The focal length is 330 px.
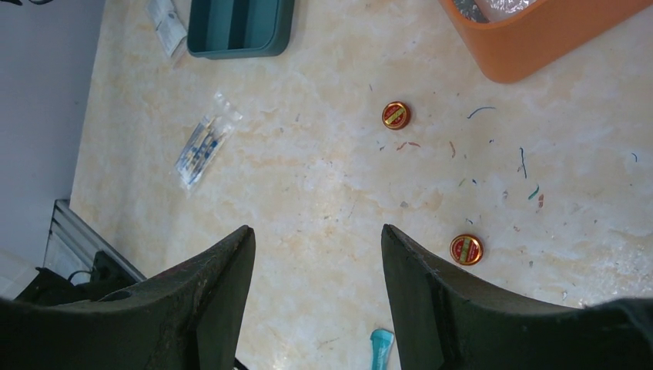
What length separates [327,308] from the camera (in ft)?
1.15

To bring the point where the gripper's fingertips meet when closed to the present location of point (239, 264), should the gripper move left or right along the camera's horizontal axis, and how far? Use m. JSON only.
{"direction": "left", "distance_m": 0.028}

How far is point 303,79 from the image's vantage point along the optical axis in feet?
1.22

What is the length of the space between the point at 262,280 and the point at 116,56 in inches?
19.06

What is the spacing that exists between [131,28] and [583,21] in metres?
0.62

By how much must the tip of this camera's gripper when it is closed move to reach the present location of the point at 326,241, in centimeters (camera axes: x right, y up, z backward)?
(0.4, -3.7, -20.3)

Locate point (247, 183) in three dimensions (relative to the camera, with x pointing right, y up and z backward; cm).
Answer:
(-9.8, 0.5, -41.3)

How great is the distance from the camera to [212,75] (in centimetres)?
44.9

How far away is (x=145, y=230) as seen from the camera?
529mm

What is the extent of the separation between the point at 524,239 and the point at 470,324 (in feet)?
0.77

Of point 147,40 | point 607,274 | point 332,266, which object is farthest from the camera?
point 147,40

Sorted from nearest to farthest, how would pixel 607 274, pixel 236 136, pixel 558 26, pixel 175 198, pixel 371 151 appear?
pixel 558 26, pixel 607 274, pixel 371 151, pixel 236 136, pixel 175 198

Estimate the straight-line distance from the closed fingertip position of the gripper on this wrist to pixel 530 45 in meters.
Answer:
0.17

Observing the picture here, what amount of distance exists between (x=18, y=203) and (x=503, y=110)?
0.84 meters

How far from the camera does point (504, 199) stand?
26.7 centimetres

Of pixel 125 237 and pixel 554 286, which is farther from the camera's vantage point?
pixel 125 237

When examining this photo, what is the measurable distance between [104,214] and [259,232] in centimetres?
37.5

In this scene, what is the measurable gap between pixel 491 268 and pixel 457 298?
0.23 metres

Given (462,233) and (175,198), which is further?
(175,198)

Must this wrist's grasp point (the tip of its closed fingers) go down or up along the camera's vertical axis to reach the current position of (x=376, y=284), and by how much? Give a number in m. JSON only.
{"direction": "down", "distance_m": 0.074}

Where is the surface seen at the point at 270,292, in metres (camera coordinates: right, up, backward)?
(-0.066, -0.124, -0.392)

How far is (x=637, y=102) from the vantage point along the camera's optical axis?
0.23 m

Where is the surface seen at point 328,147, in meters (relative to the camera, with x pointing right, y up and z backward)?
(0.002, 0.042, -0.353)

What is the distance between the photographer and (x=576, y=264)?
0.24 metres

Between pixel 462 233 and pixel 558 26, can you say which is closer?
pixel 558 26

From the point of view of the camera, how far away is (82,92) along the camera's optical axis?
25.86 inches

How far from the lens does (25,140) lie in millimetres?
615
